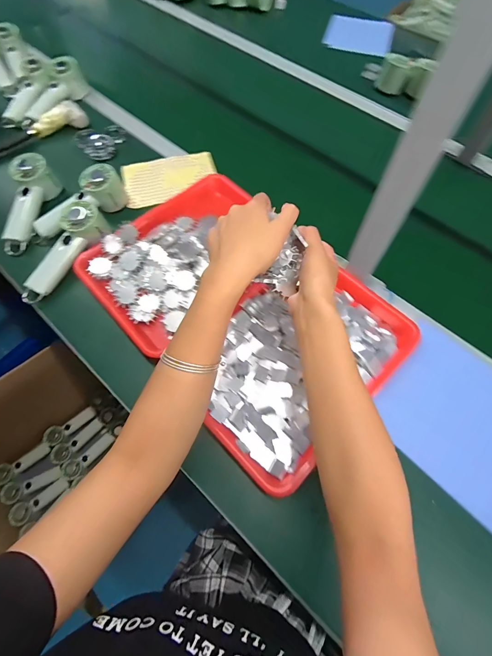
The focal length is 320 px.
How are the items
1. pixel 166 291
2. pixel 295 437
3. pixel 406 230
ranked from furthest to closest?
pixel 406 230 > pixel 166 291 > pixel 295 437

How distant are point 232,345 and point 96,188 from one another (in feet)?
1.269

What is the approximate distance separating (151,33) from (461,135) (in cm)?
111.7

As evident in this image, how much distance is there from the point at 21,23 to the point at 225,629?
1.901 meters

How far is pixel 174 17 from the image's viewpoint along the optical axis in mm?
1063

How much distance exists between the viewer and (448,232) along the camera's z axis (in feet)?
2.198

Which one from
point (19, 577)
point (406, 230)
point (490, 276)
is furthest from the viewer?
point (406, 230)

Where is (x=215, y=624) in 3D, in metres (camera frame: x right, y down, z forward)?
(-0.025, 0.246, 0.268)

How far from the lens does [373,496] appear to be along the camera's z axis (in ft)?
0.899

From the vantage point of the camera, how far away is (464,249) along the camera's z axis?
65.5 cm

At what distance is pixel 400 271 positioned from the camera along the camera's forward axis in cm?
73.6

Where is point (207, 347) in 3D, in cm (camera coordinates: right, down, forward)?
(-4.1, 2.1, 33.8)

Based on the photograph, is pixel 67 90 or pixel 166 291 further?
pixel 67 90

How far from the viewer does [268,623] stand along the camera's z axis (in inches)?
15.89

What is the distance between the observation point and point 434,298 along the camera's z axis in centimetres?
69.4

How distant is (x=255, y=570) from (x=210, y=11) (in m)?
1.481

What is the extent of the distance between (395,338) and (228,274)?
0.313 metres

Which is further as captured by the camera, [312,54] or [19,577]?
[312,54]

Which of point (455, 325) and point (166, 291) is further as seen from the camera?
point (455, 325)

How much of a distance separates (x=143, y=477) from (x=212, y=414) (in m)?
0.152

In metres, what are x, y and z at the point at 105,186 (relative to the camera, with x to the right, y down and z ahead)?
(-0.256, -0.257, 0.585)

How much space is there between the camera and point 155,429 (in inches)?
12.74

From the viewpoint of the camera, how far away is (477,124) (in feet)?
2.111
